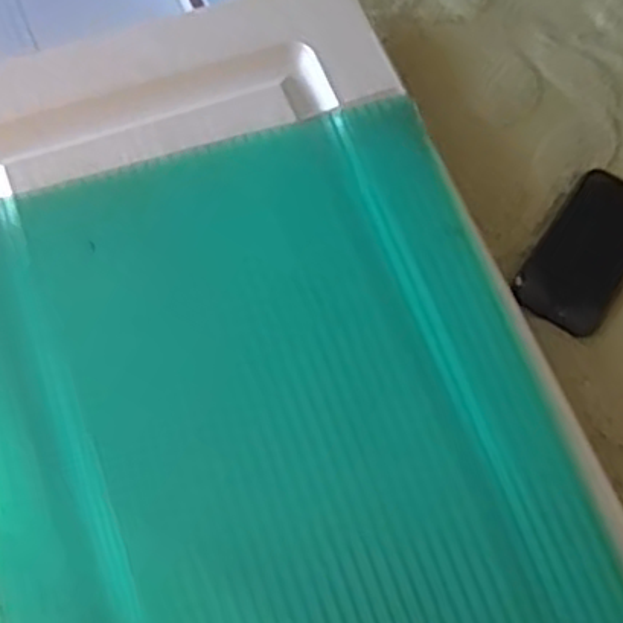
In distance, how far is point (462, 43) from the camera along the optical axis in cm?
82.4

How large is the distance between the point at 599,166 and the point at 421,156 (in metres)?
0.182

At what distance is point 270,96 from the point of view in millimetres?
742

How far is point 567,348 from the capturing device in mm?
729

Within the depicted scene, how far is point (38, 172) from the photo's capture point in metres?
0.701

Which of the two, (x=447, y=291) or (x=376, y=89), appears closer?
(x=447, y=291)

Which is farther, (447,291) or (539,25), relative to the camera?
(539,25)

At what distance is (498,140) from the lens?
79.0 centimetres

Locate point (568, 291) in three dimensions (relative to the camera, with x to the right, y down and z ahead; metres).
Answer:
(0.209, -0.016, 0.750)

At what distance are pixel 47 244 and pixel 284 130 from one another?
205mm

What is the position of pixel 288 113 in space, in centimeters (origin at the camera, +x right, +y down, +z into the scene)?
(-1.9, -16.1, 74.0)

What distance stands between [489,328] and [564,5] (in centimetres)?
36.5

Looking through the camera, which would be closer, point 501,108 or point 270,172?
point 270,172

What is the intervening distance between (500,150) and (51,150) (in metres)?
0.375

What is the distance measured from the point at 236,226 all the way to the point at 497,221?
22.4 cm

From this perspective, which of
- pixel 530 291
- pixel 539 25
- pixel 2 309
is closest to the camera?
pixel 2 309

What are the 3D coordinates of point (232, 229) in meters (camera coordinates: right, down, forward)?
(-0.060, -0.062, 0.686)

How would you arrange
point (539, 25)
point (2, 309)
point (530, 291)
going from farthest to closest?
point (539, 25) → point (530, 291) → point (2, 309)

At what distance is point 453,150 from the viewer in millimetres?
784

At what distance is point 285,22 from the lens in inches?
30.08

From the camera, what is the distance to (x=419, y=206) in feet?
2.270

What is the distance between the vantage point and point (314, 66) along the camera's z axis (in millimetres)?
753

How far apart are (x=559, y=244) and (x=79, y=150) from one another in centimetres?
39.9
